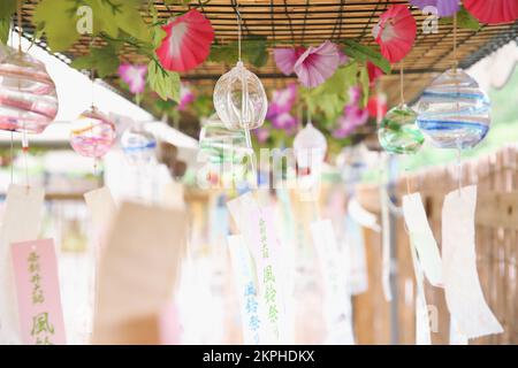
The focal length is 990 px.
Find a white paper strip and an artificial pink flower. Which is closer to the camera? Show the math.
White paper strip: pixel (464, 266), depth ≈ 116.5 cm
Artificial pink flower: pixel (185, 41), depth ≈ 104.3 cm
Comparison: 104.3 < 116.5
Closer: artificial pink flower
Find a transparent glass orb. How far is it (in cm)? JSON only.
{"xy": [454, 110], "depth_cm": 111.2}
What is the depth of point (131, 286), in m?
0.809
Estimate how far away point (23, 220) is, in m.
1.110
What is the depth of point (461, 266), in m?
1.167
